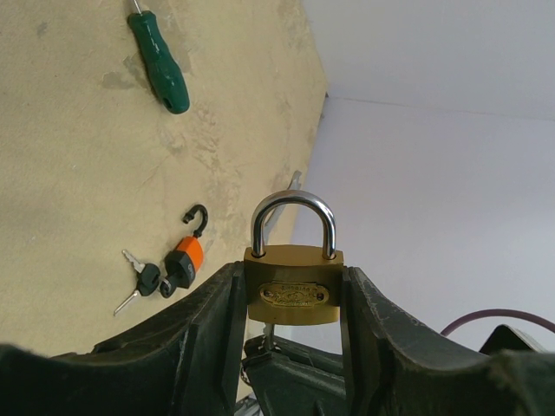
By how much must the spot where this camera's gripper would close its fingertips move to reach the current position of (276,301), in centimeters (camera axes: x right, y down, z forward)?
(-0.7, 0.9, -1.1)

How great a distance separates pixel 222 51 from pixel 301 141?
356 mm

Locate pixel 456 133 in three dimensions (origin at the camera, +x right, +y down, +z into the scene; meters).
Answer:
(0.415, -0.174, 0.823)

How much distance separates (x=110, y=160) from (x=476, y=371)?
332 millimetres

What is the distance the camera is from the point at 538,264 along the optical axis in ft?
2.305

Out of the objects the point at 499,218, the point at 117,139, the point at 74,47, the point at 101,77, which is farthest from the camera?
the point at 499,218

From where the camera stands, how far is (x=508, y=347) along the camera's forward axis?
7.95 inches

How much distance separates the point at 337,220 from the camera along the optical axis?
0.856 meters

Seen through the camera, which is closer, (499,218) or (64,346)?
(64,346)

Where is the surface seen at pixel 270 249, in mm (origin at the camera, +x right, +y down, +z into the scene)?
(-2, 15, 141)

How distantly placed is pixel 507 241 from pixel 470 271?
0.101 meters

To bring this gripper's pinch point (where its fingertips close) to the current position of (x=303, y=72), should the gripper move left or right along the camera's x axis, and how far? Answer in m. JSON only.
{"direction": "right", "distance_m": 0.043}

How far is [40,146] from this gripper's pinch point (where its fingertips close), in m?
0.212

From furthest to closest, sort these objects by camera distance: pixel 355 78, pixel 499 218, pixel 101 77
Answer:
pixel 355 78
pixel 499 218
pixel 101 77

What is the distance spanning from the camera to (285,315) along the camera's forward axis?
0.140 metres

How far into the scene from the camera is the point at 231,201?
21.06 inches

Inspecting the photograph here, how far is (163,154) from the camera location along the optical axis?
0.381 metres

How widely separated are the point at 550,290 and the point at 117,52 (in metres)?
0.820

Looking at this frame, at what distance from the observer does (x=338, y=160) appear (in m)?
0.893

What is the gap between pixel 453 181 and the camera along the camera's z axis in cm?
79.7

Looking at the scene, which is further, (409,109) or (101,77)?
(409,109)

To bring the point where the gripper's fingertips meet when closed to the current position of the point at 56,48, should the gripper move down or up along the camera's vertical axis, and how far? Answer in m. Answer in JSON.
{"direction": "up", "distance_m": 0.132}

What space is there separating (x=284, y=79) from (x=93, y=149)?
40.0 centimetres

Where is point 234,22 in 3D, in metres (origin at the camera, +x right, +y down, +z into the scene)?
(-0.051, -0.224, 0.457)

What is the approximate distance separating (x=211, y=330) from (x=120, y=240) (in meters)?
0.287

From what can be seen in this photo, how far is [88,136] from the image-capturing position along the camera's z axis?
0.297 meters

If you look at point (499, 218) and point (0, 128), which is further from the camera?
point (499, 218)
